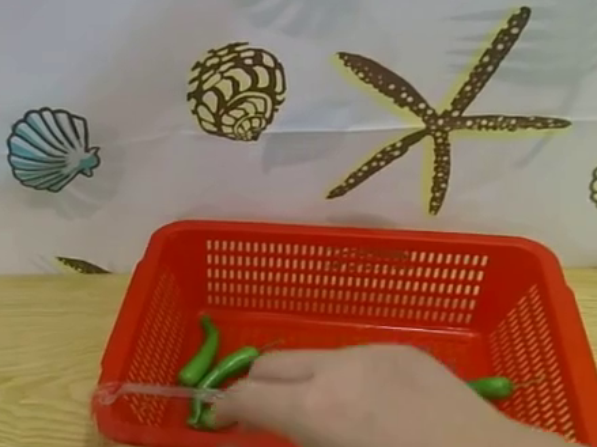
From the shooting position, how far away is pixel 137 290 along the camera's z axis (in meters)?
0.56

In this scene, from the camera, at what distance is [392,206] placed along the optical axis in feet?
2.26

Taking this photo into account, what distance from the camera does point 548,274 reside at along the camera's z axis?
1.970 feet

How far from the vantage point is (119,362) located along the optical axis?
0.49m

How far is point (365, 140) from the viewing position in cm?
63.6

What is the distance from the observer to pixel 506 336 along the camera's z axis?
616 millimetres

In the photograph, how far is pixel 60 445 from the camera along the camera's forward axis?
1.789 feet

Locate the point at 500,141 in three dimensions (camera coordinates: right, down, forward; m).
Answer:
(0.169, -0.075, 0.648)

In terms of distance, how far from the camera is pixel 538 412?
0.53 meters

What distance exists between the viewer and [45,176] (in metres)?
0.62

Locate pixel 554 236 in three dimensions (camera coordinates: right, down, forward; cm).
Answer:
(23.9, 1.7, 71.2)

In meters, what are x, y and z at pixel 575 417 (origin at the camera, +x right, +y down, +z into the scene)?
(0.183, 0.146, 0.485)
